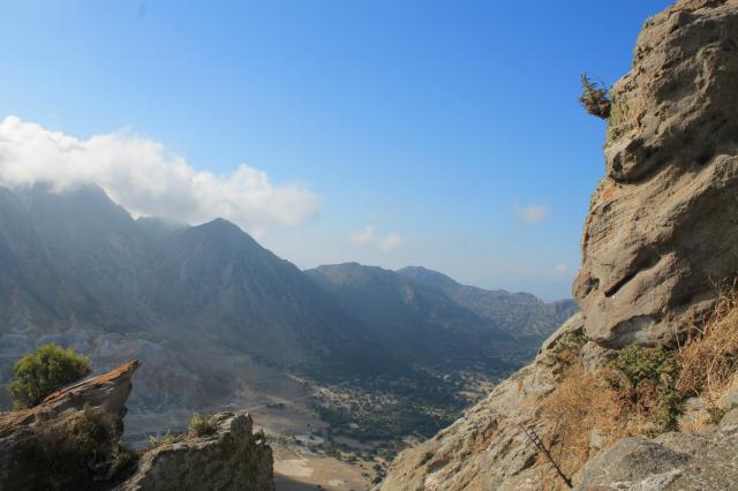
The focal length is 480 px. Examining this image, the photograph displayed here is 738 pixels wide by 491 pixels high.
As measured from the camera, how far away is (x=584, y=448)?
9422mm

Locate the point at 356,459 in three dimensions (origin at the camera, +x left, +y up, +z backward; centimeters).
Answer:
(174, -3066, -6894)

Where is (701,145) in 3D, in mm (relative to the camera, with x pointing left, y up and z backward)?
(-6734, 2019, -9734)

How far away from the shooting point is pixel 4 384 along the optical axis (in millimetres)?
73312

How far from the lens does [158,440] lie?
1335 cm

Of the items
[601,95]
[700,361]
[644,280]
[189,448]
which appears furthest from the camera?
[601,95]

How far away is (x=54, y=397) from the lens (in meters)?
16.0

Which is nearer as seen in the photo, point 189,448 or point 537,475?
point 537,475

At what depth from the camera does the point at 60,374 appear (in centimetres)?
2680

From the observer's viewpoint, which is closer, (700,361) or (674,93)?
(700,361)

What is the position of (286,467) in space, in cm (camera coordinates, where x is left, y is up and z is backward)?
(1019, -2742, -5941)

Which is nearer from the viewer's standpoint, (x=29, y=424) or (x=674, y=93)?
(x=674, y=93)

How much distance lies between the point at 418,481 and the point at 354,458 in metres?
59.3

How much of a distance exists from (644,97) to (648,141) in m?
1.10

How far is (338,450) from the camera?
73562 mm

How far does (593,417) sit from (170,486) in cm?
954

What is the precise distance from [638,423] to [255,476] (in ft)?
33.3

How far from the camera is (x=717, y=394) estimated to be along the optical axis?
7379 millimetres

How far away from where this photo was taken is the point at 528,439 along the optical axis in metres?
11.3

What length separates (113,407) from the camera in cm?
1717

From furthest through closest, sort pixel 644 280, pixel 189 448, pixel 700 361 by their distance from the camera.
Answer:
1. pixel 189 448
2. pixel 644 280
3. pixel 700 361

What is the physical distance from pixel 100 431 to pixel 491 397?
1297cm

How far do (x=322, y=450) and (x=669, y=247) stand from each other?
71090mm
